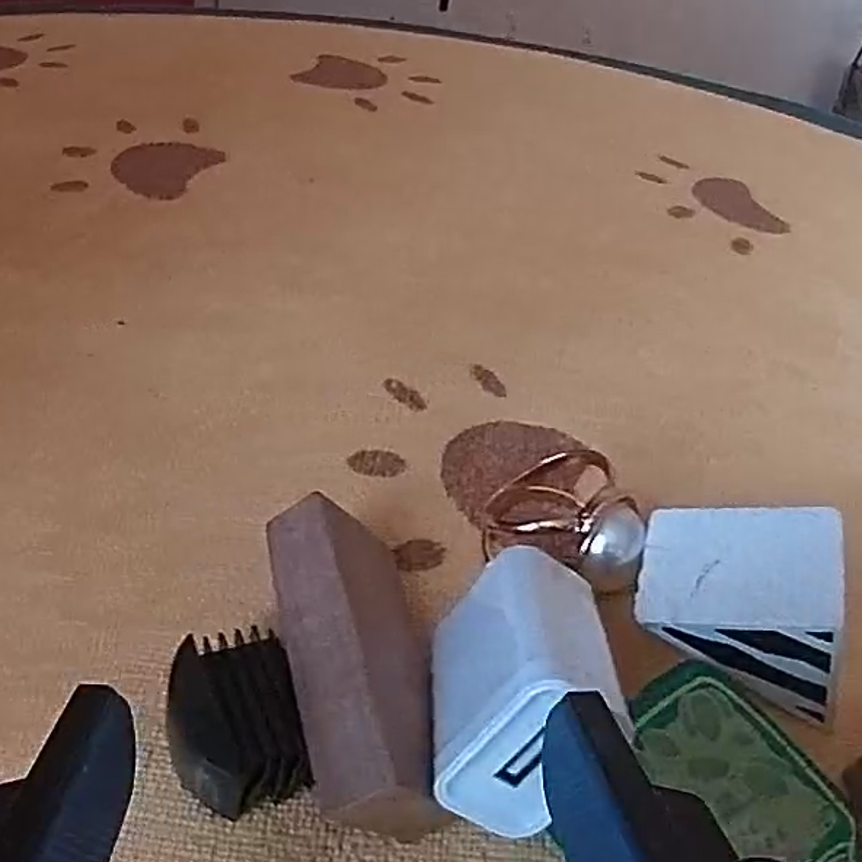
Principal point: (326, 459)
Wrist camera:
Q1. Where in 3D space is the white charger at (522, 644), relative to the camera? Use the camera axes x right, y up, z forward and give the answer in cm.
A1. (2.9, -2.6, 13.4)

